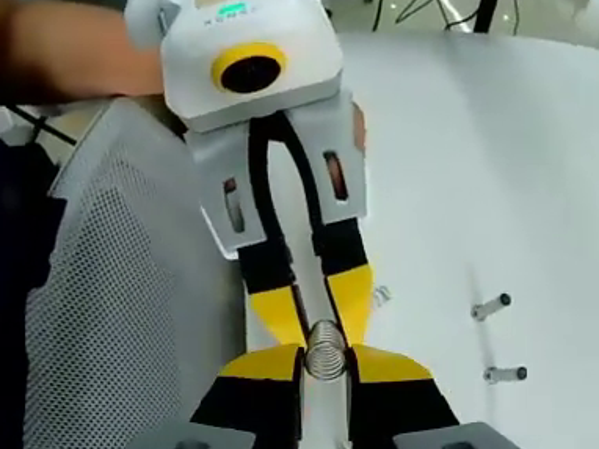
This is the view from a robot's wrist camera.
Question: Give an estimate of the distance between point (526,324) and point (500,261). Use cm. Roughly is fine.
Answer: ~7 cm

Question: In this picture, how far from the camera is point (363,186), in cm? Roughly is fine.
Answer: ~15 cm

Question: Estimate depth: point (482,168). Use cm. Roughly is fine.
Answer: ~34 cm

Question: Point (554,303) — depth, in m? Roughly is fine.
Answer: ~0.26 m

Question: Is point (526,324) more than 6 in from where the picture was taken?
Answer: yes

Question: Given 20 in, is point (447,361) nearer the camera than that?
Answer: yes

